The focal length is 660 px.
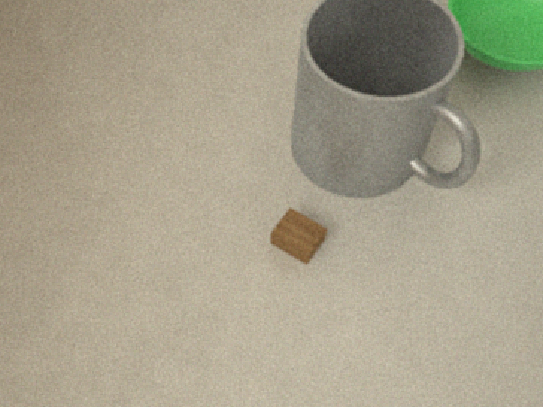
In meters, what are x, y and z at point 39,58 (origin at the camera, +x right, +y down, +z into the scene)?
(-0.176, -0.110, 0.498)

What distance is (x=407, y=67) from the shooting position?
0.447m

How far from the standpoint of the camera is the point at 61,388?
371 mm

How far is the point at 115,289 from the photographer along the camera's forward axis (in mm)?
404

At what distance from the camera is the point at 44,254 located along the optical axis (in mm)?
415

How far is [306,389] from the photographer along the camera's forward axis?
1.236 ft

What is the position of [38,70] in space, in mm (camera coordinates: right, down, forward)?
(-175, -100, 492)

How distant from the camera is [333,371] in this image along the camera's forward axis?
383 millimetres

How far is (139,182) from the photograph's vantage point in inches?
17.50

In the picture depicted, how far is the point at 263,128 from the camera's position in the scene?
470mm
